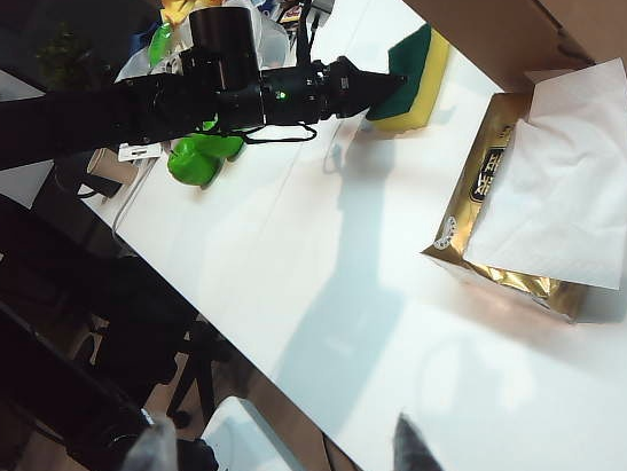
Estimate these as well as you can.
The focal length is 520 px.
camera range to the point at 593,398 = 30 cm.
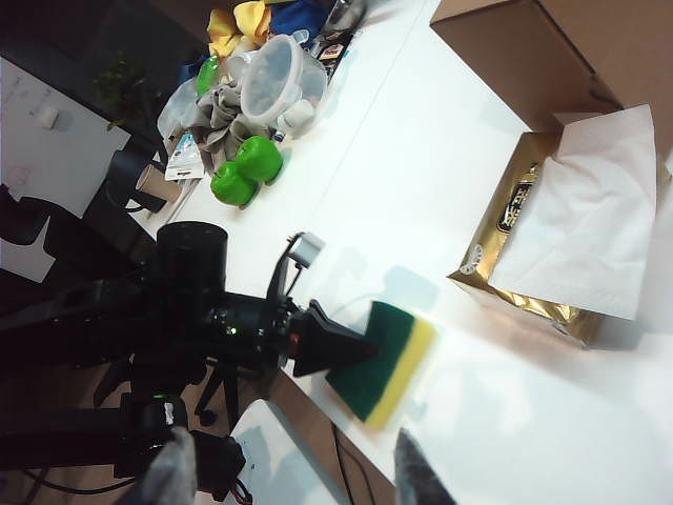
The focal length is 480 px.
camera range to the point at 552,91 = 32 cm.
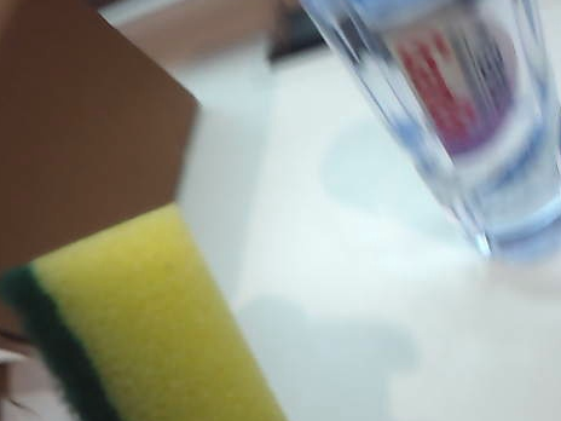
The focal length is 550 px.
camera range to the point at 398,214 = 34 cm.
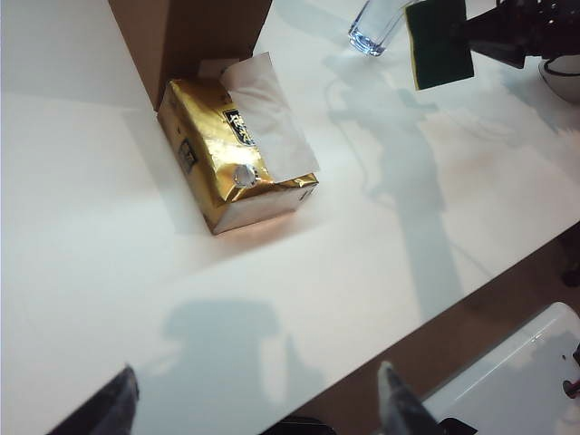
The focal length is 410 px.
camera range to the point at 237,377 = 33 cm.
